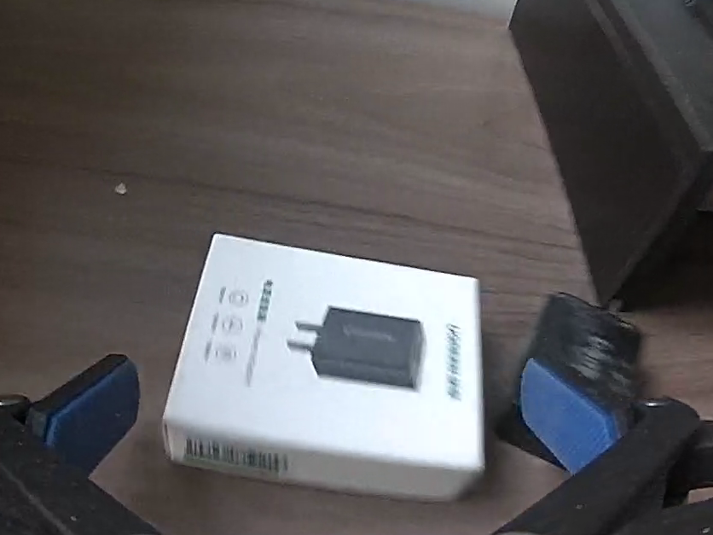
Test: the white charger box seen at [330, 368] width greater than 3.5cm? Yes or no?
Yes.
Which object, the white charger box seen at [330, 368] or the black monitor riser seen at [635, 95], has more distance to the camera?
The black monitor riser.
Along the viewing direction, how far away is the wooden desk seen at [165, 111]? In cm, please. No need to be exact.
Roughly 25cm.
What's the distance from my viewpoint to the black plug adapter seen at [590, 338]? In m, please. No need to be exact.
Roughly 0.17m.
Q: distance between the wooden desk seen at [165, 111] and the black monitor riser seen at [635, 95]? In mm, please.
Roughly 179mm.
